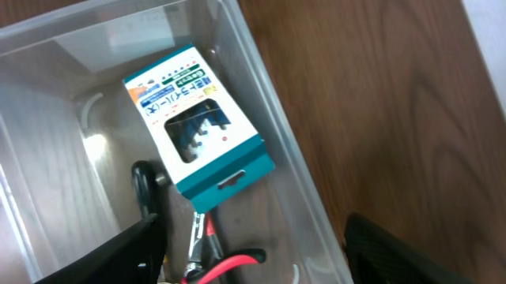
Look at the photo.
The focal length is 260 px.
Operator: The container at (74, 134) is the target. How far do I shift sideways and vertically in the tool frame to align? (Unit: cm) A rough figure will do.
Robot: 18 centimeters left, 3 centimeters down
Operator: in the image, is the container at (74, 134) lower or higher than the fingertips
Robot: higher
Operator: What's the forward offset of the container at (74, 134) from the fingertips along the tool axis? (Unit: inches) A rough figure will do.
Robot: 6 inches
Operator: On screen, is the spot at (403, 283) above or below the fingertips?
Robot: below
